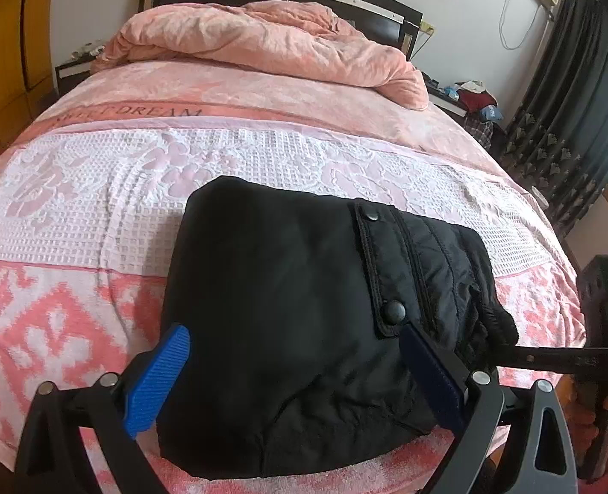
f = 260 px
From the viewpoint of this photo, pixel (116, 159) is 336 millimetres away.
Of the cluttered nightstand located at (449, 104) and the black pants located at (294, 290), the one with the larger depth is the cluttered nightstand.
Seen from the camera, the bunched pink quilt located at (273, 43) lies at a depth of 689 millimetres.
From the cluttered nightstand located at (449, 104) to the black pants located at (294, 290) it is 2155 millimetres.
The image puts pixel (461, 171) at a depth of 599 millimetres.
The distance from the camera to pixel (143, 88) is 538 millimetres.
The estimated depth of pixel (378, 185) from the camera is 438 millimetres.
